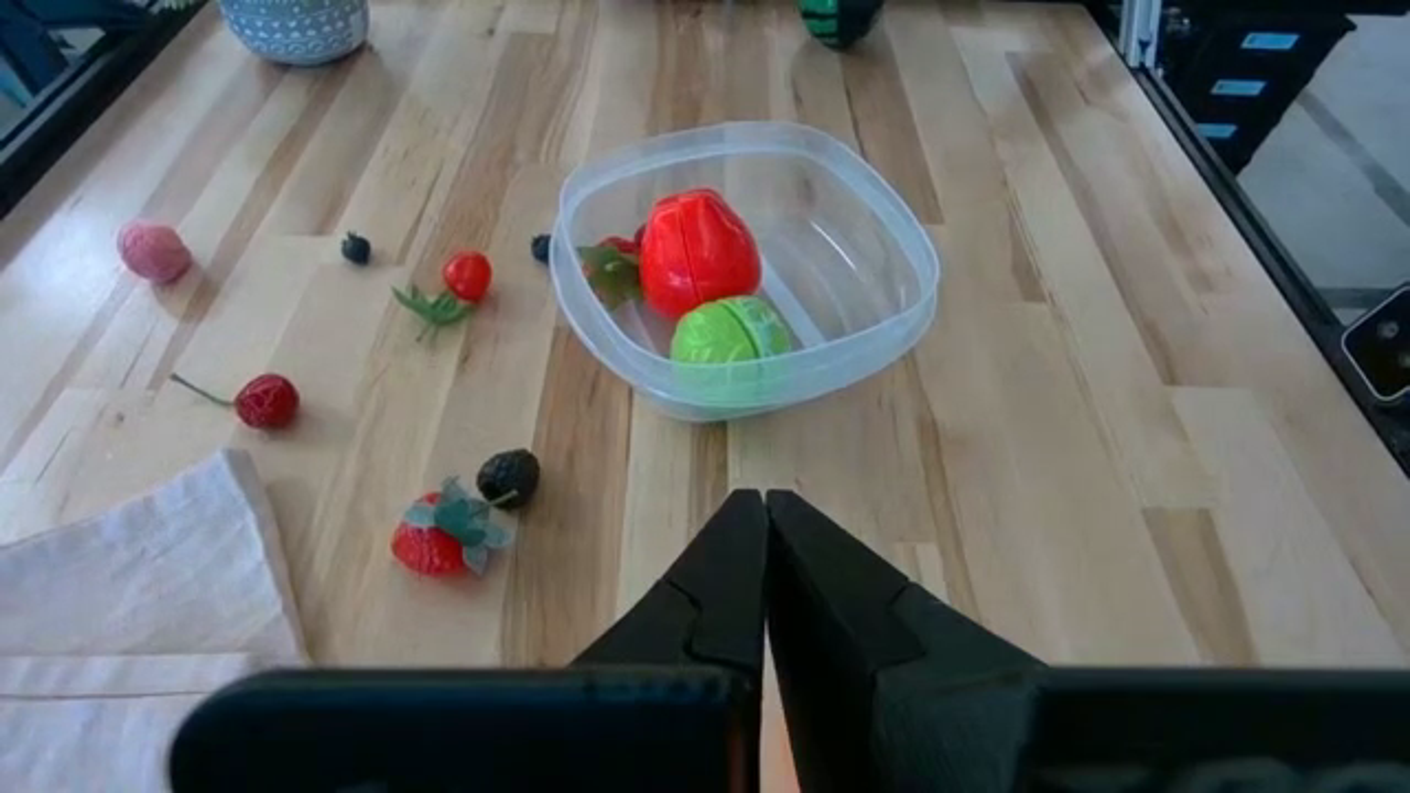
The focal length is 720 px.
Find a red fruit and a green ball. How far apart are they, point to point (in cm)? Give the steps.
Red fruit: at (468, 272), depth ≈ 36.3 cm
Green ball: at (732, 331), depth ≈ 30.2 cm
Gap in the image plane ≈ 13.8 cm
Depth gap = 36.3 - 30.2 = 6.1 cm
Total distance = √(gap in the image plane² + depth gap²) = √(13.8² + 6.1²) = 15.1 cm
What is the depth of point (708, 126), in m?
0.485
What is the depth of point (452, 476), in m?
0.311
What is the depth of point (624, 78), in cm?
51.9
